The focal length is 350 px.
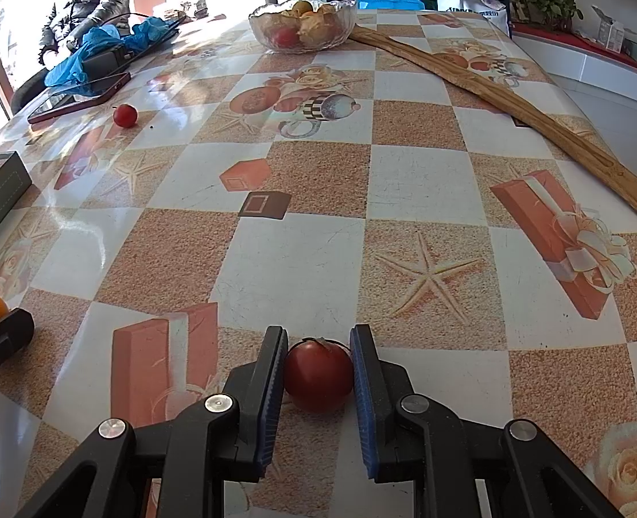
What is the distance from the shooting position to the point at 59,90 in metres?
0.402

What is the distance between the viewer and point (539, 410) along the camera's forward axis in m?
0.102

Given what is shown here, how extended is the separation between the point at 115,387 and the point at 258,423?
8.7 cm

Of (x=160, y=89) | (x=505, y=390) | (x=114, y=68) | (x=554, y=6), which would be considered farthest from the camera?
(x=554, y=6)

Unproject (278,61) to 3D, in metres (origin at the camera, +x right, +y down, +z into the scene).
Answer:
(-0.042, -0.203, 0.324)

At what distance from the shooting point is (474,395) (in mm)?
111

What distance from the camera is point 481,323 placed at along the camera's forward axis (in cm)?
12.8

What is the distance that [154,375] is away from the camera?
125mm

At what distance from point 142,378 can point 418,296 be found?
116mm

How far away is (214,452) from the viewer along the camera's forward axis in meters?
0.063

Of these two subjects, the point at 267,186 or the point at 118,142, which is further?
the point at 118,142

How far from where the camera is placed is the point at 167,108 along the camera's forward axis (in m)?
0.277

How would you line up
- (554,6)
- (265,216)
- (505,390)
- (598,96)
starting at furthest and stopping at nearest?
(598,96) > (554,6) > (265,216) > (505,390)

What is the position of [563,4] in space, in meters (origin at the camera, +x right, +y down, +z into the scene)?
(1.318, -1.347, 1.176)

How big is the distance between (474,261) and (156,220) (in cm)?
16.4

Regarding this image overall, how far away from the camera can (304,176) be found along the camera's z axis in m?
0.192

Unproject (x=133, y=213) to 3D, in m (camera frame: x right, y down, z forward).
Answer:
(-0.108, -0.026, 0.186)

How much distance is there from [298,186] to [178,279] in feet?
0.262

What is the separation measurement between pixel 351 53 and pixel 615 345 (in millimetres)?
344

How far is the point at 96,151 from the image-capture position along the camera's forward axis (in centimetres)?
24.3

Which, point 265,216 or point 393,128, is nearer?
point 265,216

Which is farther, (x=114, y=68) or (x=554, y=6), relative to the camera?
(x=554, y=6)

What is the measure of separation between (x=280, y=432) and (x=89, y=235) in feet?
0.522
